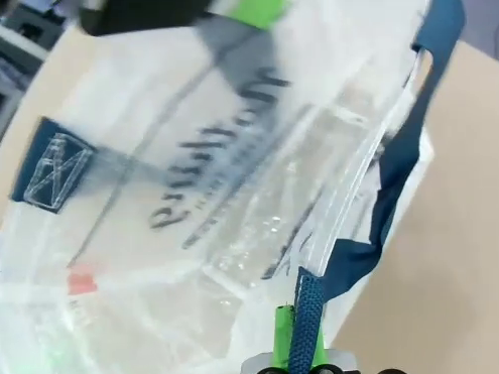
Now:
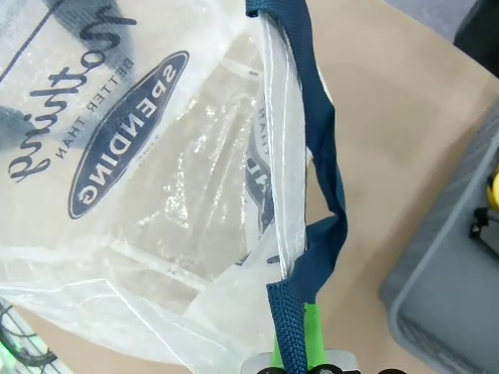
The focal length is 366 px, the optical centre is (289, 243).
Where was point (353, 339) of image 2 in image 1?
[373, 330]
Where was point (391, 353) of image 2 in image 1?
[413, 343]
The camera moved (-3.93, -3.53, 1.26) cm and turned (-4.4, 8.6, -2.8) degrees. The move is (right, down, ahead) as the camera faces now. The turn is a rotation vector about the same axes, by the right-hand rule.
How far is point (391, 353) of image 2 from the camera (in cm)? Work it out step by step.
Match in image 1: (413, 343)
Lens distortion: too large to triangulate
Estimated depth ≈ 36.7 cm
